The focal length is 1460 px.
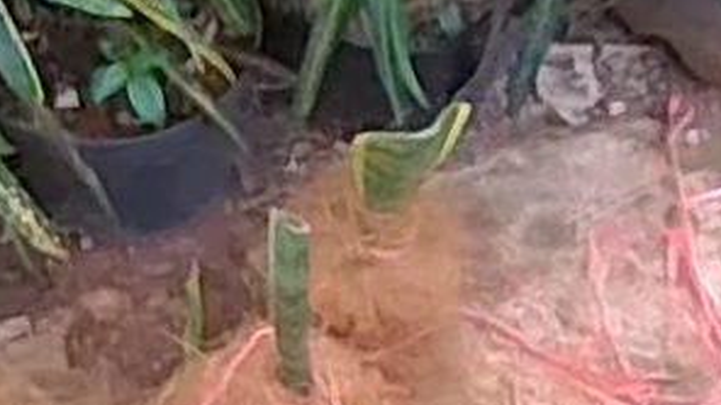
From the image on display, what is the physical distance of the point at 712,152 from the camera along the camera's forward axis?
0.98 m

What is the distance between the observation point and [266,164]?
92.8 cm

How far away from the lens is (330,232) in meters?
0.77

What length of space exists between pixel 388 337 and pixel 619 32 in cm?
34.9

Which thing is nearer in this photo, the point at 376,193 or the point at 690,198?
the point at 376,193

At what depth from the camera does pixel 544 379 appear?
0.88 m

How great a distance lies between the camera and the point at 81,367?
2.836 feet

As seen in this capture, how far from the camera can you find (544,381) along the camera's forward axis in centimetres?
88.1

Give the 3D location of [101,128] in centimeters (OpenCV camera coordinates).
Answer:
(-14.6, -4.2, 82.3)

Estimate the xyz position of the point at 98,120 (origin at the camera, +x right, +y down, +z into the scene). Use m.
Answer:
(-0.148, -0.046, 0.826)

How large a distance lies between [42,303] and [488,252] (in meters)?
0.28

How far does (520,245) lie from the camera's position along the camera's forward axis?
3.067 ft

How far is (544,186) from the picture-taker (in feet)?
3.14

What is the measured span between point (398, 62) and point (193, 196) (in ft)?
0.91

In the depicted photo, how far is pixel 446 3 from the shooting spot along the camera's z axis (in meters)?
0.90

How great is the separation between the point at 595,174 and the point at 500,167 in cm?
6.2

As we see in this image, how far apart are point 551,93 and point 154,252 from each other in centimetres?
28.8

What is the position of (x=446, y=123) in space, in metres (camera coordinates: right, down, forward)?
(0.043, -0.039, 0.726)

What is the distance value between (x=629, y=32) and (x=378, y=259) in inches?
13.02

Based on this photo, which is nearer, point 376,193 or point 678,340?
point 376,193
